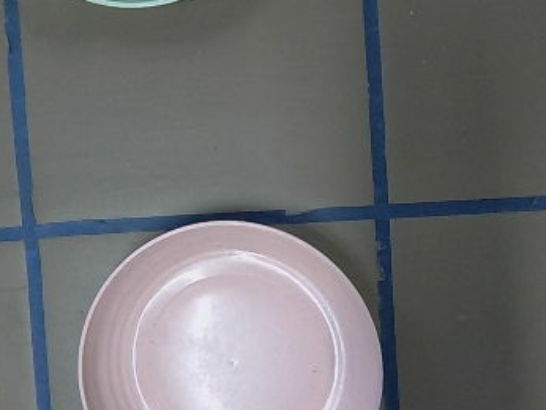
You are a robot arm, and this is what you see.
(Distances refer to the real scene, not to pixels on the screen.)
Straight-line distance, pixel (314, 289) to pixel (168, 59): 0.186 meters.
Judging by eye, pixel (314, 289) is 0.500 meters from the camera.
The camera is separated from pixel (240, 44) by 0.493 meters.
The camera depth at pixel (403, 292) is 0.501 meters.
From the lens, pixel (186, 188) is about 0.506 meters away.
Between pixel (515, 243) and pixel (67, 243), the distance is 0.308 meters.
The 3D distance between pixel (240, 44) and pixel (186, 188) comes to 0.105 meters.
